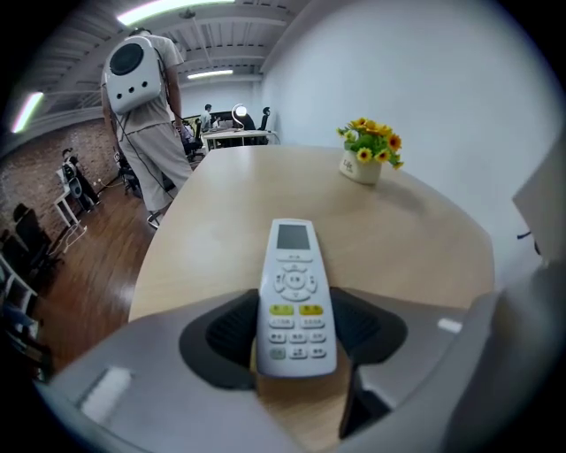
**Question:** Can the camera see the white pot right now? True or false?
**Answer:** True

